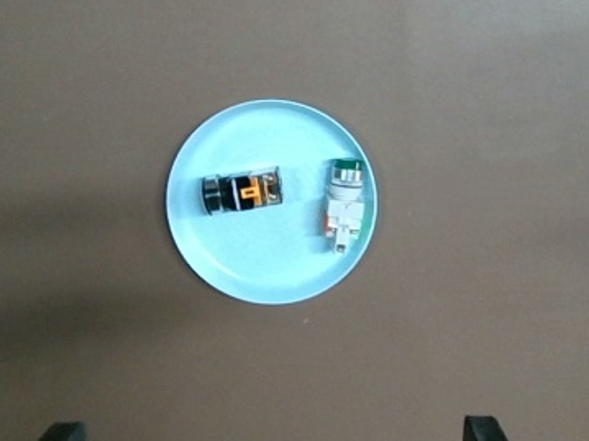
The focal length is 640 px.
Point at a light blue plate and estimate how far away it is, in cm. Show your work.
Position in the image: (266, 254)
Edges: (166, 202), (376, 202)
Size in the image = 376 - 166 = 210 px
Real size: about 18.6 cm
Depth = focal length * real size / size in the image = 640 * 18.6 / 210 = 56.7 cm
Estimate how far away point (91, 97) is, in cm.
55.4
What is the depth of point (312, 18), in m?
0.548
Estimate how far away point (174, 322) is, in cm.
59.7
